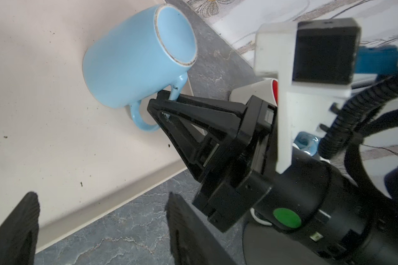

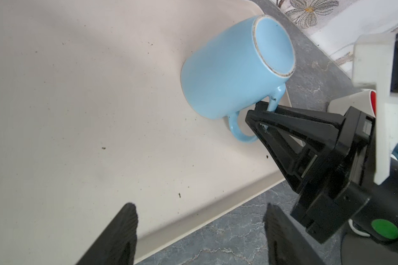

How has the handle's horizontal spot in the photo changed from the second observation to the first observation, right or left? Left.
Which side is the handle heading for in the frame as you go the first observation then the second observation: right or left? Right.
